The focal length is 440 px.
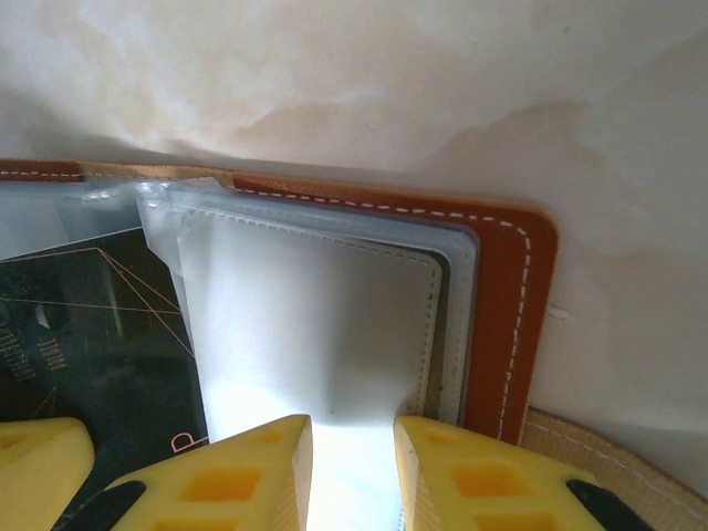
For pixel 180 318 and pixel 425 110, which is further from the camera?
pixel 180 318

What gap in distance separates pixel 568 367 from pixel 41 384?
123 mm

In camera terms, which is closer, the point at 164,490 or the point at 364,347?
the point at 164,490

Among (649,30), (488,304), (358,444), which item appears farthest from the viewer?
(358,444)

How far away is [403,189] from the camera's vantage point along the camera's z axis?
0.234 ft

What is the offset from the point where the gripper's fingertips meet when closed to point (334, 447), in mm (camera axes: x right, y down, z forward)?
(-5, 7, 9)

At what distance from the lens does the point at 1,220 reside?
0.111 m

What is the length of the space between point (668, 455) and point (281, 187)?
3.26 inches

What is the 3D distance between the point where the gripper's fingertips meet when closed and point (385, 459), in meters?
0.011

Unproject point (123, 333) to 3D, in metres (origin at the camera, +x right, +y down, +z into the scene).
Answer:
(-0.057, 0.016, 0.107)

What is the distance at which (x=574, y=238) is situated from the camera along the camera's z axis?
0.210 feet

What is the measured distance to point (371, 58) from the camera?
6.4 cm

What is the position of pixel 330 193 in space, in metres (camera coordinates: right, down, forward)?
(-0.004, -0.013, 0.075)

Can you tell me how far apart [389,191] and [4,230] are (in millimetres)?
105

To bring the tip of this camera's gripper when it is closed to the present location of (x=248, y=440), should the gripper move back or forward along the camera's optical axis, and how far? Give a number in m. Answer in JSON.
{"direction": "back", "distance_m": 0.017}

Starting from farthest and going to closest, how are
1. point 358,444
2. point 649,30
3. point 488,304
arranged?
point 358,444, point 488,304, point 649,30

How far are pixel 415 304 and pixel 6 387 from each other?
0.349ft

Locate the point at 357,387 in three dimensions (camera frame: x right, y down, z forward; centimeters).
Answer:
(0.1, 2.4, 9.0)

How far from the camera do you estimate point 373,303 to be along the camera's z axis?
0.078m

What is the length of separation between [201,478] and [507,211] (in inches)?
2.45

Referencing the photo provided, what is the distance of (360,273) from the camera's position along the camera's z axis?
0.076m

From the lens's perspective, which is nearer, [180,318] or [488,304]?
[488,304]

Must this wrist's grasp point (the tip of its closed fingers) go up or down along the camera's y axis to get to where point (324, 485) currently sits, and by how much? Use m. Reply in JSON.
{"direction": "down", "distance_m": 0.021}

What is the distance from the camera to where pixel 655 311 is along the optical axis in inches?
2.52

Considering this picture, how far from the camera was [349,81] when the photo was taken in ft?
0.220

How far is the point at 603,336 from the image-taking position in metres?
0.070
